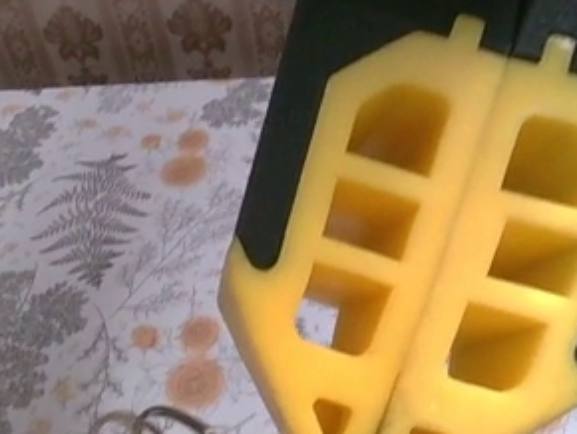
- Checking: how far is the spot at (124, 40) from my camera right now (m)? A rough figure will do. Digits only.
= 0.81
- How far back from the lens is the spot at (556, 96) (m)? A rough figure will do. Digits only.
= 0.10
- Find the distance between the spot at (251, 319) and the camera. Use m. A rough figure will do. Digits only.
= 0.10
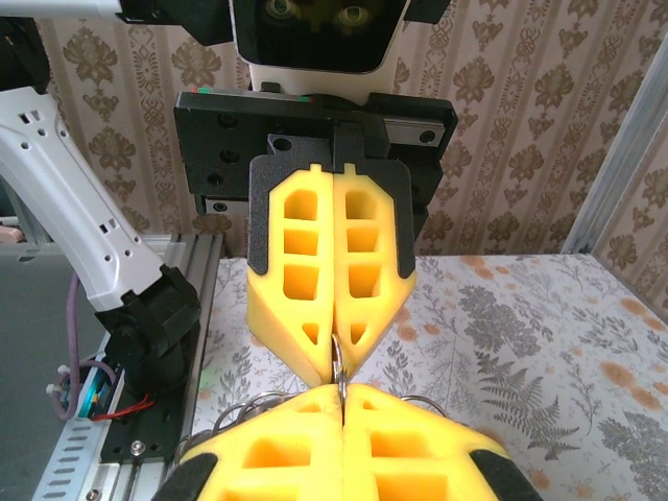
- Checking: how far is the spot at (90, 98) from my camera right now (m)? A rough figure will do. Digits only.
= 0.59
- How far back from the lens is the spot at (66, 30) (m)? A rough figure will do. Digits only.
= 0.54
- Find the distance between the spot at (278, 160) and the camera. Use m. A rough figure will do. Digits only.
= 0.13
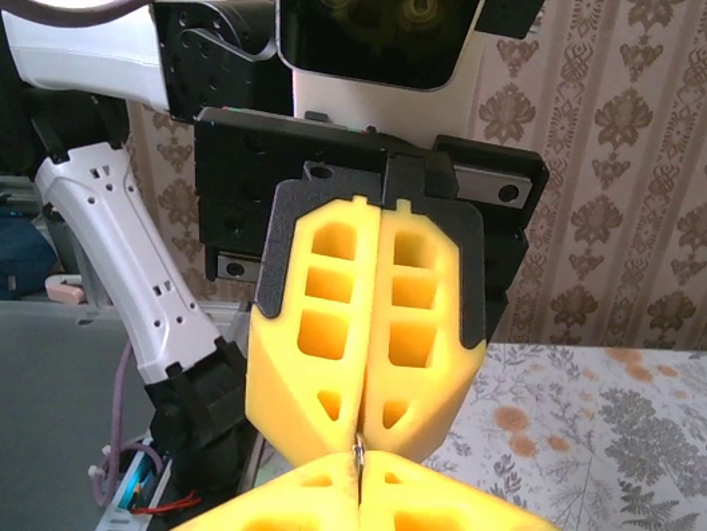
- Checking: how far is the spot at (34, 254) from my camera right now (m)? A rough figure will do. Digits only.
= 0.80
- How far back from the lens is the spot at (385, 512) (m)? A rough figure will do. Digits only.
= 0.07
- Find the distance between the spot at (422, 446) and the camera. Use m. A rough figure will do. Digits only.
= 0.11
